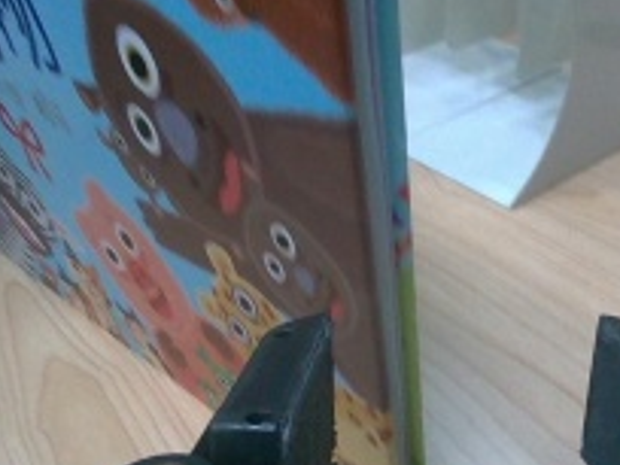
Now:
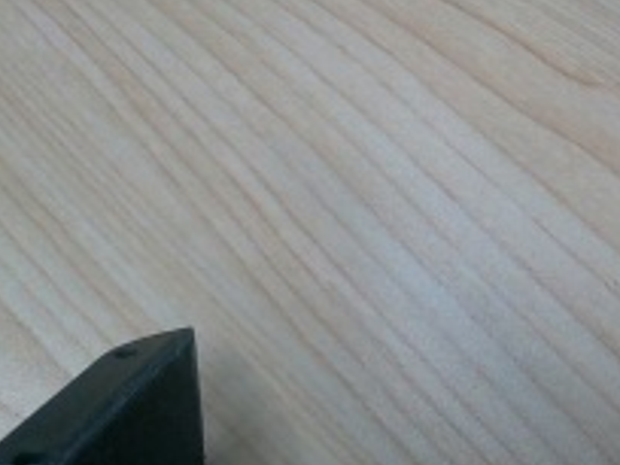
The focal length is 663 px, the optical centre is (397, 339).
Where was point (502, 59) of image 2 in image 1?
[552, 402]
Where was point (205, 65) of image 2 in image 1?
hidden
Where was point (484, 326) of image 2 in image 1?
out of view
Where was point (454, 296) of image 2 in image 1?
out of view
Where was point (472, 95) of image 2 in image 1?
[530, 430]
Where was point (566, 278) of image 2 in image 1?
out of view
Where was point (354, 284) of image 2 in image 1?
out of view
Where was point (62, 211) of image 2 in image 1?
out of view
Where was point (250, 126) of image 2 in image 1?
hidden
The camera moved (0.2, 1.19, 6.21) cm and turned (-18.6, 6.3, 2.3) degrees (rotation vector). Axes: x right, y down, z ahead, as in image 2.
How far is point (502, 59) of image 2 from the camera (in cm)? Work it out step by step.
Match in image 1: (552, 402)
Lens distortion: small
Corrected for the turn = (552, 402) rotated by (18.6, -6.3, -2.3) degrees = (477, 180)
Disparity in y = 180 - 59 = 121 px
Pixels from centre = 180 - 339 = -159 px
Depth = (focal length · move down - pixels from centre · move ahead) / disparity = (663 · 1.19 - (-159) · 6.21) / 121 = (788.97 - (-987.39)) / 121 = 1776.36 / 121 = 14.7 cm
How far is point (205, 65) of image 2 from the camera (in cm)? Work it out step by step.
Match in image 1: hidden, so can't triangulate
Depth by eye ≈ 14.4 cm
